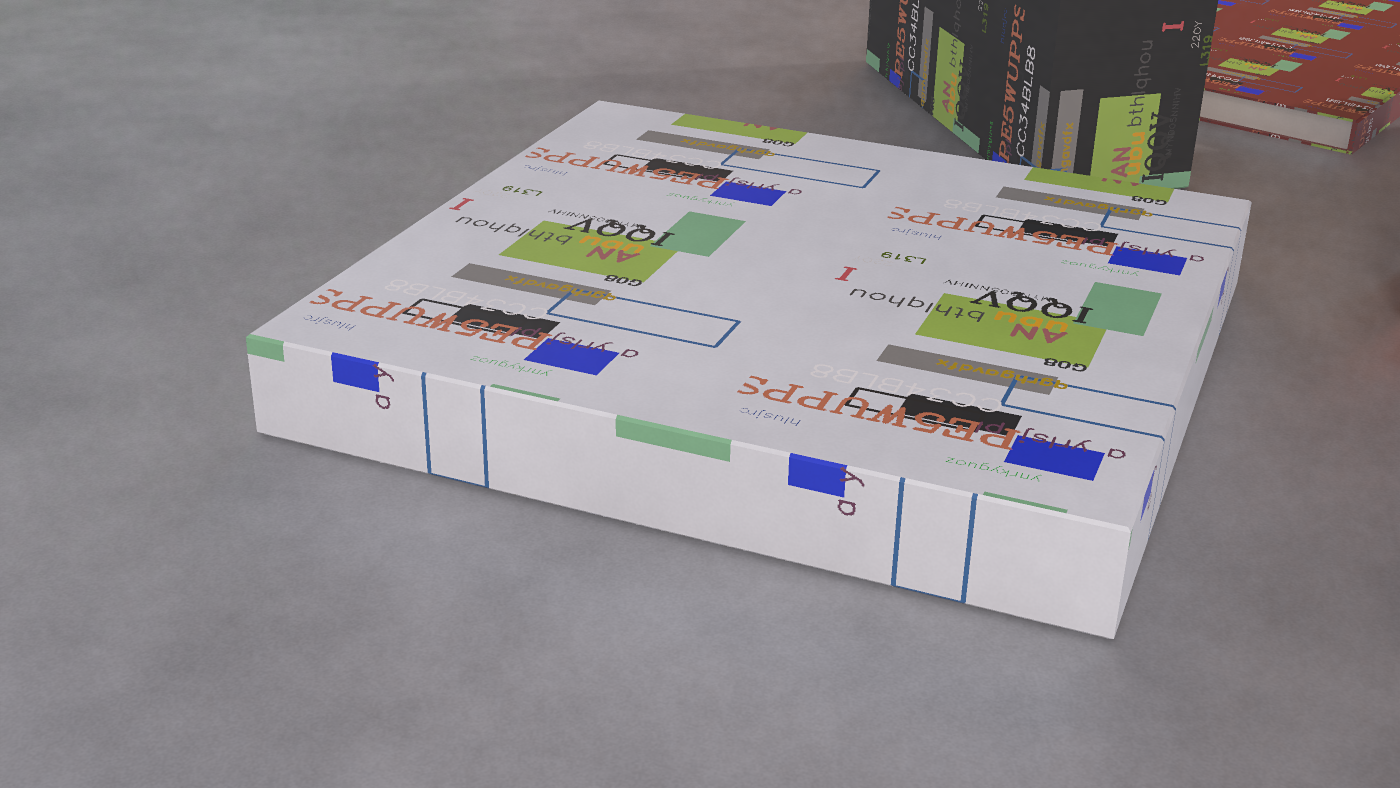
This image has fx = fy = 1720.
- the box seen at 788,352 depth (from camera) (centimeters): 42
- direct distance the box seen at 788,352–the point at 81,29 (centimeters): 46
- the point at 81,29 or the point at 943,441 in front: point at 943,441
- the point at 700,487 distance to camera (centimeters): 39
